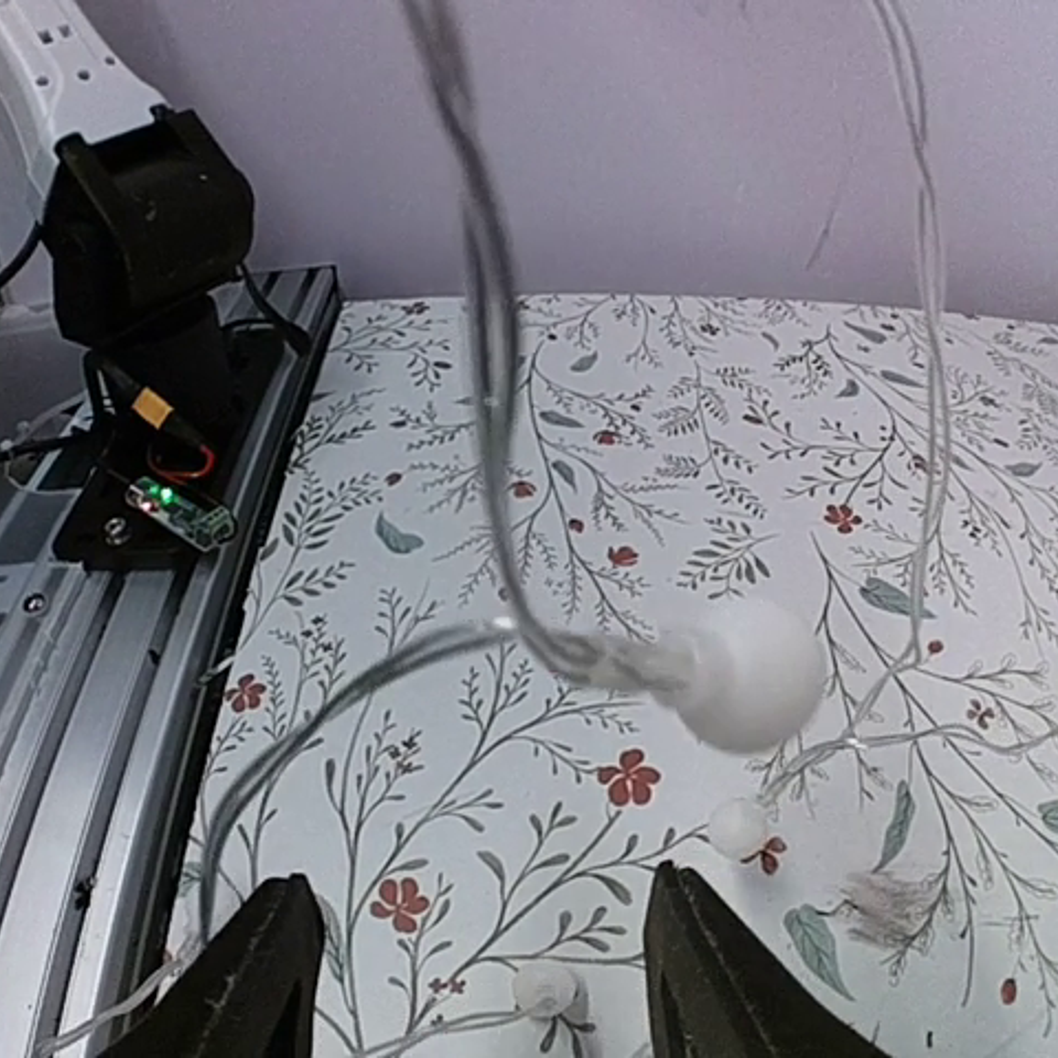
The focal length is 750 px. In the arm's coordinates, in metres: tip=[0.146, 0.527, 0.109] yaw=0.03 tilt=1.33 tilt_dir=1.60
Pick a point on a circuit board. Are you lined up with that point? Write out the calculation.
Circuit board: pixel (157, 508)
Going straight down, the gripper lands at: (488, 1044)
Error right in the image ≈ -0.130 m
Error up in the image ≈ 0.195 m
Image right, in the arm's axes = (cos(yaw), sin(yaw)) = (cos(0.03), sin(0.03)) = (1.000, 0.030)
Image up, in the arm's axes = (-sin(yaw), cos(yaw)) = (-0.030, 1.000)
Move = error right × image right + error up × image up = -0.130 × (1.000, 0.030) + 0.195 × (-0.030, 1.000) = (-0.136, 0.191) m
Target = tip + move = (0.146, 0.527) + (-0.136, 0.191) = (0.010, 0.718) m
Distance to move = √((-0.136)² + 0.191²) = 0.234 m
Lined up (within 0.02 m)? 0.234 ≥ 0.02, so no
